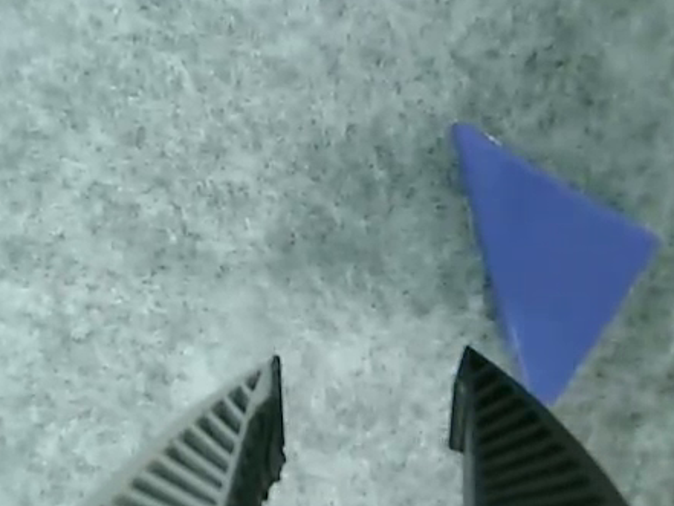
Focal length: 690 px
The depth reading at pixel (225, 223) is 14.0 centimeters.
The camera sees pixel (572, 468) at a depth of 9.4 centimeters.
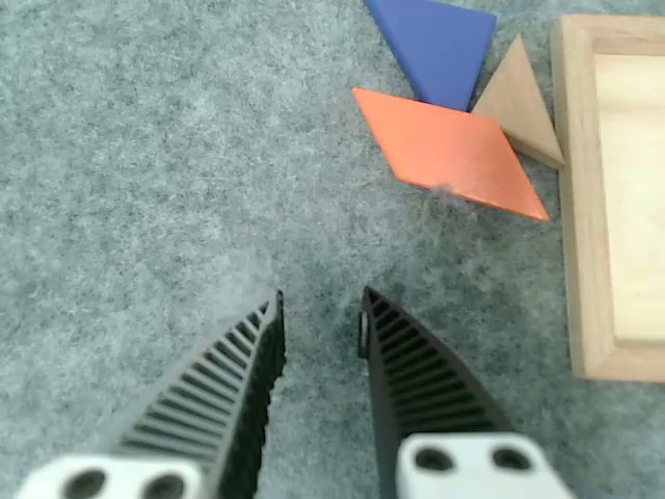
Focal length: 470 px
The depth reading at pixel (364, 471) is 13.3 centimeters.
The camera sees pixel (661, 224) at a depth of 14.3 centimeters.
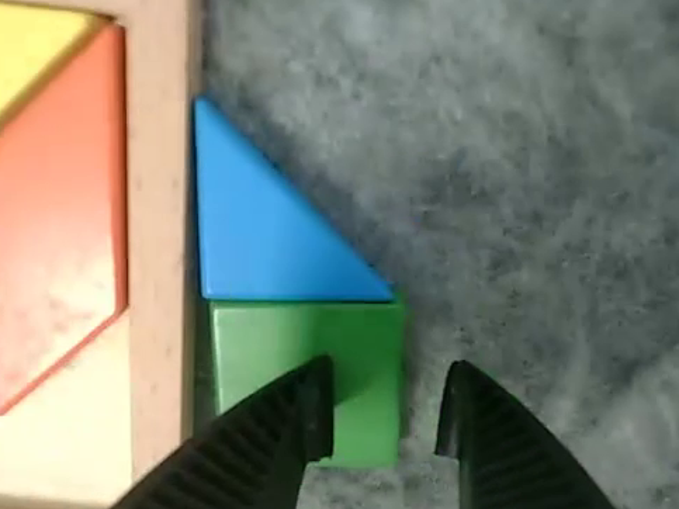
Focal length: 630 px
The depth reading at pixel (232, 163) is 10.6 centimeters.
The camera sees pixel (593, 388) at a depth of 12.0 centimeters.
